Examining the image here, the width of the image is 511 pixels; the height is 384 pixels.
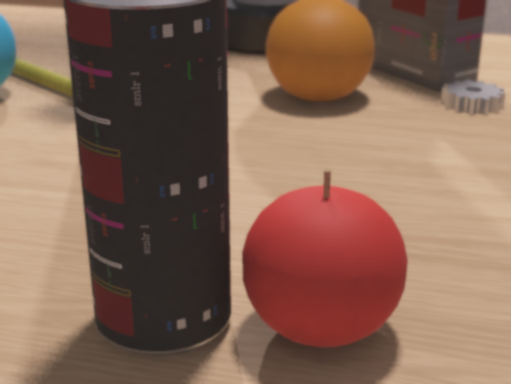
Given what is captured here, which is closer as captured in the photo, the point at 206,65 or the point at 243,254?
the point at 206,65

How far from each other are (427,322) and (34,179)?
0.752 feet

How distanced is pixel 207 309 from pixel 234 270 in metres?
0.062

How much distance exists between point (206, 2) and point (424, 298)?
157mm

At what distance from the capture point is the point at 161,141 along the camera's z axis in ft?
0.885

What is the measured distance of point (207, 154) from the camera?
11.05 inches

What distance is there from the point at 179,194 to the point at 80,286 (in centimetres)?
9.7

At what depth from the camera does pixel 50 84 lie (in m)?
0.580

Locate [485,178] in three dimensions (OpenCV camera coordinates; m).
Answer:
(0.124, -0.007, 0.451)

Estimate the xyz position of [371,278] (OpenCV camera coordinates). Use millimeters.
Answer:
(40, 29, 287)

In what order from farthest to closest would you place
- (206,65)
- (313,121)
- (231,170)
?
(313,121)
(231,170)
(206,65)

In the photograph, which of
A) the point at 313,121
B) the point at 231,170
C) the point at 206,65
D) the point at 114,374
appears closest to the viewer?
the point at 206,65

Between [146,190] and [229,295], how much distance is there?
0.209ft

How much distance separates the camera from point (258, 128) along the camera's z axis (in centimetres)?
51.9

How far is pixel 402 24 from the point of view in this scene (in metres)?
0.592

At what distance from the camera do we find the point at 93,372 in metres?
0.302

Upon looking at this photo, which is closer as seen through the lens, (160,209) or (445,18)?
(160,209)

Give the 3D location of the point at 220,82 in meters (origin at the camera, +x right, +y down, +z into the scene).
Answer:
(-0.011, -0.036, 0.278)

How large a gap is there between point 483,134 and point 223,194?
26.3 cm

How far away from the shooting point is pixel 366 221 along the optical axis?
293mm

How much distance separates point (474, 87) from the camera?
0.558 metres

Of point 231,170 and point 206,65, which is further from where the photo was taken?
point 231,170

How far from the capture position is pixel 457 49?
1.884ft
